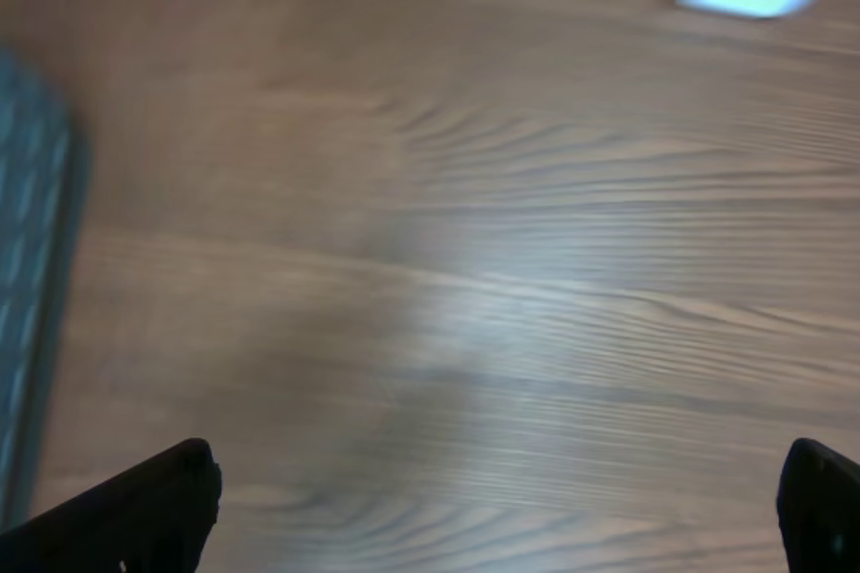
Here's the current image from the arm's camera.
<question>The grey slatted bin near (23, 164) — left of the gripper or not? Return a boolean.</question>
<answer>true</answer>
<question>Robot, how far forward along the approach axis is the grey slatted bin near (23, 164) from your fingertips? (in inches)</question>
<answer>8.3</answer>
